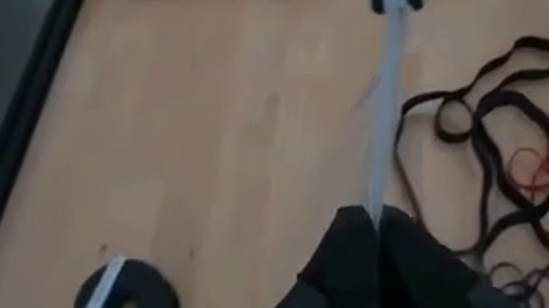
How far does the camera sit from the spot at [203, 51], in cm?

Roughly 55.0 cm from the viewpoint.

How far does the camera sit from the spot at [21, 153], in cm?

Roughly 50.7 cm from the viewpoint.

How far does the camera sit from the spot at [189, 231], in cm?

Roughly 46.6 cm from the viewpoint.

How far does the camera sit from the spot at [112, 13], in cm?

Roughly 58.0 cm from the viewpoint.

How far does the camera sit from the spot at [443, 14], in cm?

Roughly 54.9 cm from the viewpoint.

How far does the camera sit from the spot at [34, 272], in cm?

Roughly 46.1 cm from the viewpoint.

